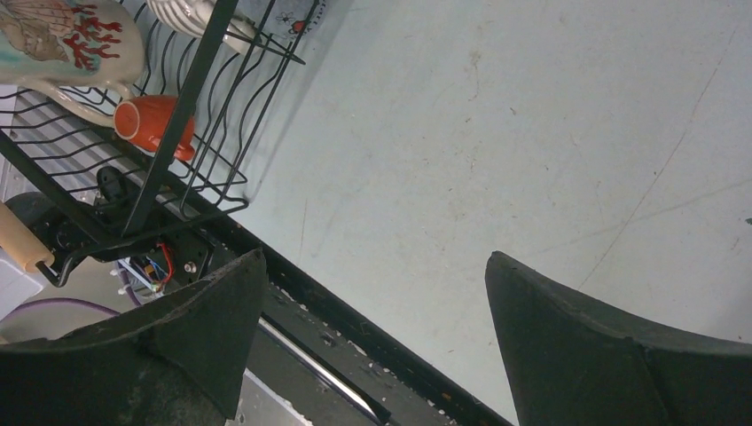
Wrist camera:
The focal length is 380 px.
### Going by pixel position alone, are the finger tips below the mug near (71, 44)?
Yes

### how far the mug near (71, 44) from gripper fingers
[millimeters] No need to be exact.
413 millimetres

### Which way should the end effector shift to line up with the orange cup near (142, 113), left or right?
Left

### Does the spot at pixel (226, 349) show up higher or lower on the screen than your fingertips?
Lower

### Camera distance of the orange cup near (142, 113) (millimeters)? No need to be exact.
374 millimetres

